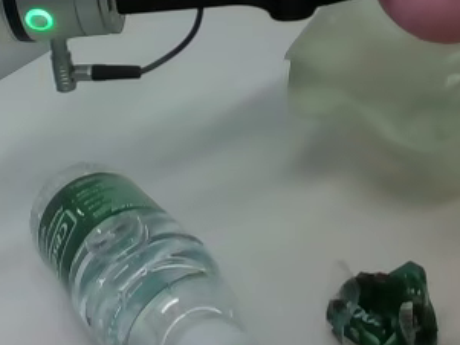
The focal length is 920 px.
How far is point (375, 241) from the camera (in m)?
0.407
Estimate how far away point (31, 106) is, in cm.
74.6
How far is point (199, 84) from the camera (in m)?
0.642
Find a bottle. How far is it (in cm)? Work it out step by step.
Location: (138, 280)
Edge pixels: (90, 336), (210, 257)
Span in the image = sqrt((210 - 90)**2 + (336 - 257)**2) = 144 px
True span ~ 5.9 cm
Depth = focal length * true span / span in the image = 920 * 5.9 / 144 = 37.7 cm
